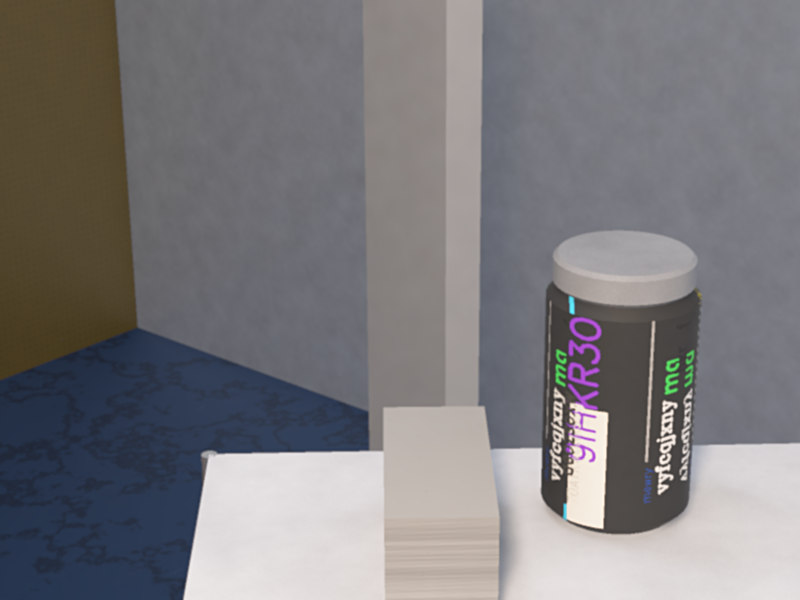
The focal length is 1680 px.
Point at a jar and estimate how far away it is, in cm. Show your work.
Position in the image: (620, 381)
Opposite edges: (611, 533), (627, 231)
Apparent size = √((627 − 611)² + (533 − 231)²) = 302 px
Real size ≈ 14.0 cm
Distance from the camera = focal length × real size / apparent size = 1680 × 14.0 / 302 = 77.9 cm
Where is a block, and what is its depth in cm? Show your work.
Position in the image: (439, 505)
Opposite edges: (384, 503), (496, 502)
Apparent size = √((496 − 384)² + (503 − 502)²) = 112 px
Real size ≈ 4.7 cm
Distance from the camera = focal length × real size / apparent size = 1680 × 4.7 / 112 = 70.5 cm
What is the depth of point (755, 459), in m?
0.86
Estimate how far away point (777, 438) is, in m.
3.44
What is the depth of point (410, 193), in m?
2.08
